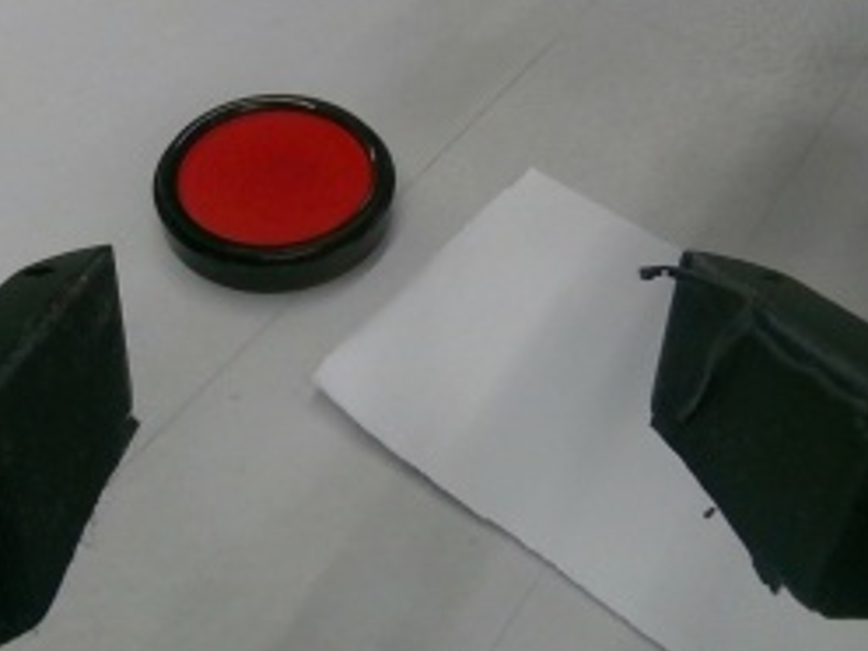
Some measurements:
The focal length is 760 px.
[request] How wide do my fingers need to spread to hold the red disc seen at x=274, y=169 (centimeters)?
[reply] Maybe 5.5 cm.
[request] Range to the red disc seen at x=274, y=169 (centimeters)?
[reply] Close to 21.9 cm.
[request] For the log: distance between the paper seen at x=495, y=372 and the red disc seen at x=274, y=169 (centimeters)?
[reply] ~8.6 cm
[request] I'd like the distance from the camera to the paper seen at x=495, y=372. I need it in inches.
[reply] I'd say 7.7 in.
